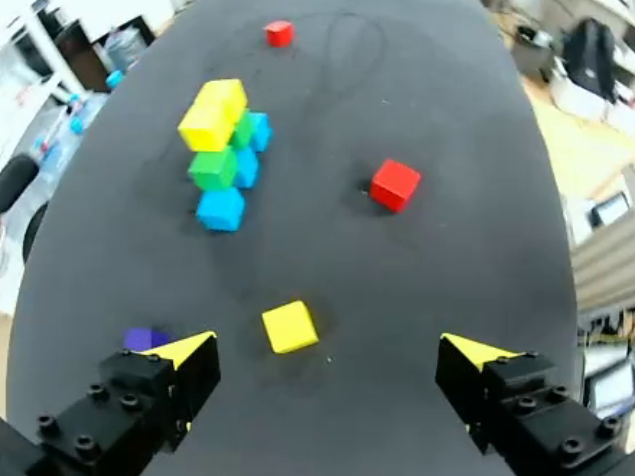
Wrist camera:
Taking x to grow rightward, would the offset dx = x_centre - x_object for the green cube @ (212, 169) be positive or negative?
(1) negative
(2) positive
=> 2
Someone meant to say 'the left one' of the red cube @ (394, 183) and the bright yellow cube @ (224, 94), as the camera sees them, but said 'the right one' by mistake. Which did they intend, the bright yellow cube @ (224, 94) or the red cube @ (394, 183)?
(1) the red cube
(2) the bright yellow cube
=> 2
Which direction, right or left in the image, do you nudge the red cube @ (394, 183) to move it nearer the green cube @ (212, 169)?
(1) right
(2) left
=> 2
In a top-to-bottom list of what's in the photo, would the green cube @ (212, 169) be placed ahead of the bright yellow cube @ (224, 94)?
(1) no
(2) yes
=> 1
